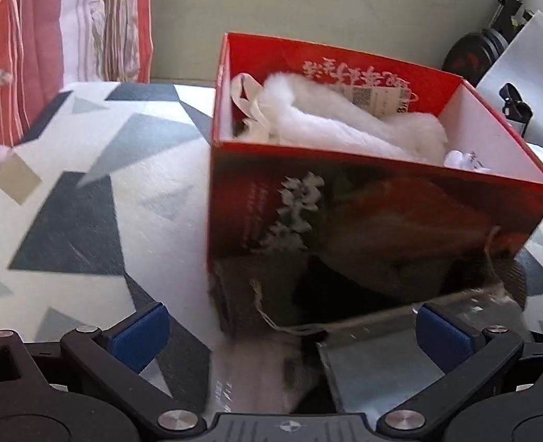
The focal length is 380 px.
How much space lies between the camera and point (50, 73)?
465 mm

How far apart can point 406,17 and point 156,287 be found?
1.756 m

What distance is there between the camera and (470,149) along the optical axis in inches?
16.03

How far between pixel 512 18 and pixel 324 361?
1.578 meters

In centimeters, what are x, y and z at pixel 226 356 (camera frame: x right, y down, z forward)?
(-3.3, 9.8, 26.7)

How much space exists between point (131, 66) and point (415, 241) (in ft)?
2.323

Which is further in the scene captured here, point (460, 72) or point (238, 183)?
point (460, 72)

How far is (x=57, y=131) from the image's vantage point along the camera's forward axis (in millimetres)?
433

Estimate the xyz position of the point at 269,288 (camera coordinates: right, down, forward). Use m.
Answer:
(-0.002, 0.049, 0.280)

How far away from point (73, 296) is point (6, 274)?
0.241 feet

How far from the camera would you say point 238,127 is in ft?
1.314

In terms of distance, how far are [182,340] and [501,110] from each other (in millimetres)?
1219

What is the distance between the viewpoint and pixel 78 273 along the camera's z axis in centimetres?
29.6

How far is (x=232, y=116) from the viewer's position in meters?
0.399

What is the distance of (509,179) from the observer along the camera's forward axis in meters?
0.264

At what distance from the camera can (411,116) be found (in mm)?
425

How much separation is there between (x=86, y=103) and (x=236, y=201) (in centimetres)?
36.7

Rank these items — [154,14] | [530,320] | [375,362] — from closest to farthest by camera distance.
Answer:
[375,362]
[530,320]
[154,14]

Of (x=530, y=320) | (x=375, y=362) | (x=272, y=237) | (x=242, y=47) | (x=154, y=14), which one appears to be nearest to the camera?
(x=375, y=362)

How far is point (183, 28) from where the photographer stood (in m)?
1.528

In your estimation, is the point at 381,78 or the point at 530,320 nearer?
the point at 530,320

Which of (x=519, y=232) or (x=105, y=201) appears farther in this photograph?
(x=105, y=201)

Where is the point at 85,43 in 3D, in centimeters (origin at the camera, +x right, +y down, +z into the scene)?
(-31.5, -29.4, 54.2)
